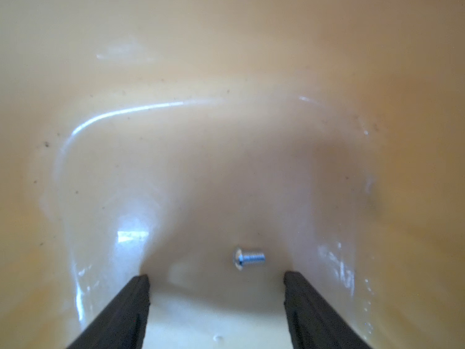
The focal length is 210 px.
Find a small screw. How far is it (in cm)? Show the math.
Location: (243, 257)
Opposite edges: (233, 260), (260, 251)
Size in pixels = sqrt((260 - 233)**2 + (260 - 251)**2) = 28 px
Real size ~ 1.4 cm
Depth = focal length * real size / size in pixels = 210 * 1.4 / 28 = 10.5 cm
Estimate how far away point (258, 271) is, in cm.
9.9
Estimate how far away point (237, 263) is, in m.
0.099
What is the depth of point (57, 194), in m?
0.095
